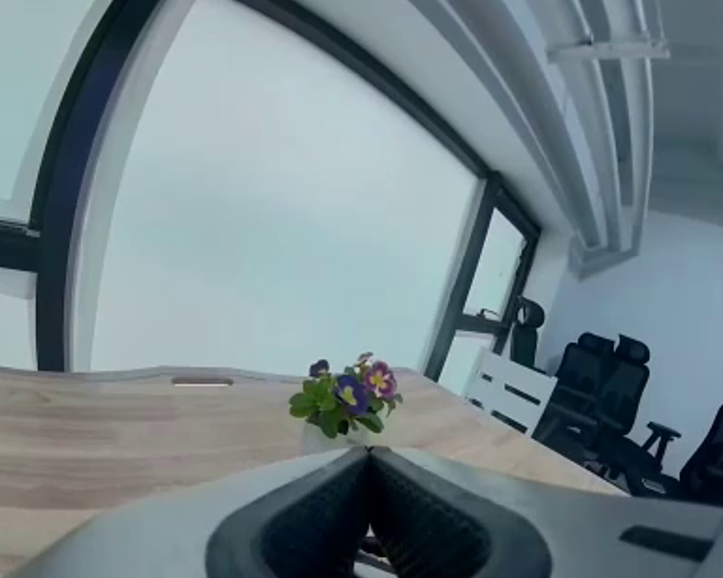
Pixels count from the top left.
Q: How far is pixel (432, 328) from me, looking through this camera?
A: approx. 158.3 centimeters
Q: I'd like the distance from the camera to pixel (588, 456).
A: approx. 146.9 centimeters
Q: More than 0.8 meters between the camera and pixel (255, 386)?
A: no
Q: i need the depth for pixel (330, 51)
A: approx. 83.3 centimeters
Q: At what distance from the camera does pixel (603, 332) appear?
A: approx. 225.0 centimeters
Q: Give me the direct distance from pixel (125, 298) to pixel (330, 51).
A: approx. 102.9 centimeters
